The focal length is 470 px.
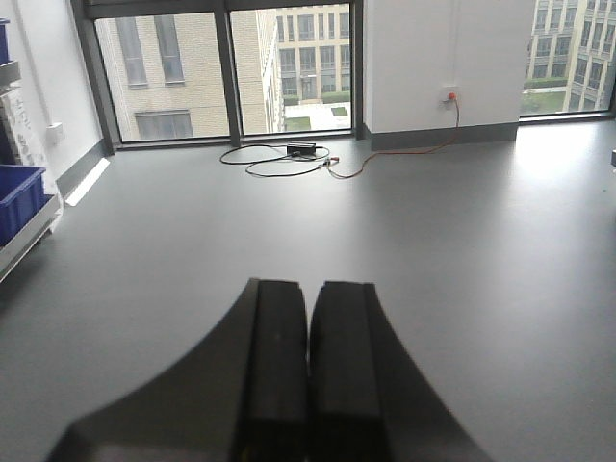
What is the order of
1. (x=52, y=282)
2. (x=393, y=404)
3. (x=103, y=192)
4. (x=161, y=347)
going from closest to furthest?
(x=393, y=404) < (x=161, y=347) < (x=52, y=282) < (x=103, y=192)

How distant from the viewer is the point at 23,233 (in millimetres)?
1667

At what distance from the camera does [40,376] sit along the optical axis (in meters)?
1.36

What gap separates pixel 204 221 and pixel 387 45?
4.723ft

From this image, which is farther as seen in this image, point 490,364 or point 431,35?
point 431,35

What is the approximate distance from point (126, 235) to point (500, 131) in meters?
2.19

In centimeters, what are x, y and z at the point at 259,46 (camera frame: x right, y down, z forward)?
(-23.3, -100.1, 292.5)

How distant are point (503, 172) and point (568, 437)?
1599 mm

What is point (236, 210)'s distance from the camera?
7.409 ft

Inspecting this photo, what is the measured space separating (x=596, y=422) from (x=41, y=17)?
277.2cm

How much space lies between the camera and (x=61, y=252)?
200.0cm

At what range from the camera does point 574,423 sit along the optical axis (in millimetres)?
1128

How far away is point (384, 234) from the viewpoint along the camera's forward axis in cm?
197.1

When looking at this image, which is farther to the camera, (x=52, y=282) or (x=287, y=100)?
(x=287, y=100)

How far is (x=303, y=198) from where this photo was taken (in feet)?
7.63

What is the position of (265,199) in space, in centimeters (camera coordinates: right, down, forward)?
(-15.9, -5.5, 234.1)

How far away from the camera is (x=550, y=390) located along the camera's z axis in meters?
1.22
